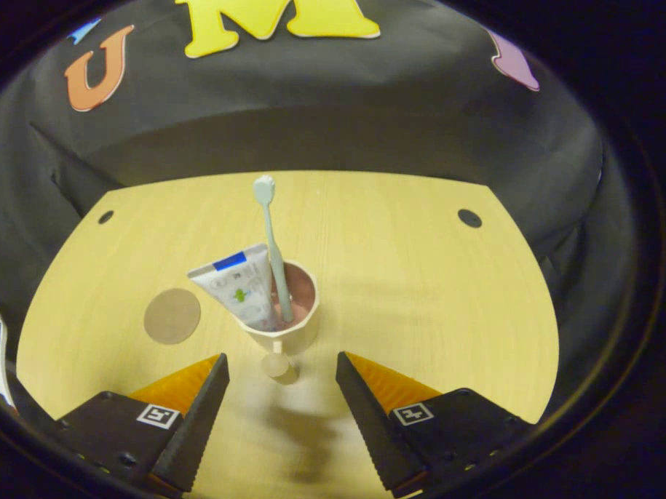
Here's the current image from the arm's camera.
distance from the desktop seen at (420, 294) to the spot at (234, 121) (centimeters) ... 43.9
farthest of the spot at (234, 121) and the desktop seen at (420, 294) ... spot at (234, 121)
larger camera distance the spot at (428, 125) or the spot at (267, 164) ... spot at (267, 164)
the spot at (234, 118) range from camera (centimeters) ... 33.5
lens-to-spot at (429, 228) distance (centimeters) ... 36.2
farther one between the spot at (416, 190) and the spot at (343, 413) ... spot at (416, 190)
